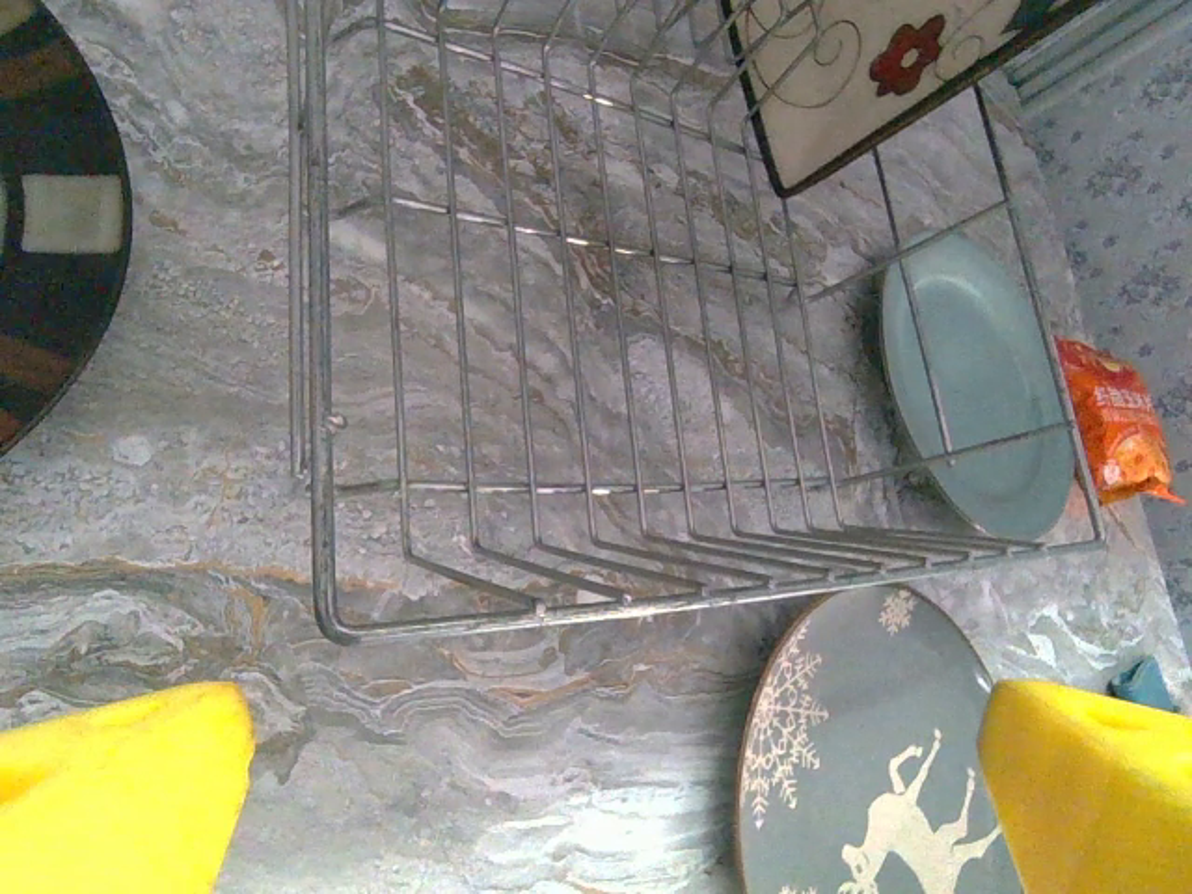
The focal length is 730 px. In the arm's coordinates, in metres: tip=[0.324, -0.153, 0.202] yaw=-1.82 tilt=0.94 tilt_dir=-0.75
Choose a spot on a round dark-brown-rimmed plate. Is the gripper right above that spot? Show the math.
Round dark-brown-rimmed plate: pixel (47, 243)
Spot straight below the gripper: (307, 711)
Error right in the picture ≈ -0.097 m
Error up in the picture ≈ 0.131 m
Picture right, in the arm's axes = (cos(yaw), sin(yaw)) = (cos(-1.82), sin(-1.82)) = (-0.247, -0.969)
Picture up, in the arm's axes = (-sin(yaw), cos(yaw)) = (0.969, -0.247)
Move = error right × picture right + error up × picture up = -0.097 × (-0.247, -0.969) + 0.131 × (0.969, -0.247) = (0.151, 0.062) m
Goal = tip + move = (0.324, -0.153) + (0.151, 0.062) = (0.475, -0.091) m
Distance to move = √(0.151² + 0.062²) = 0.163 m
Lined up (within 0.02 m)? 0.163 ≥ 0.02, so no
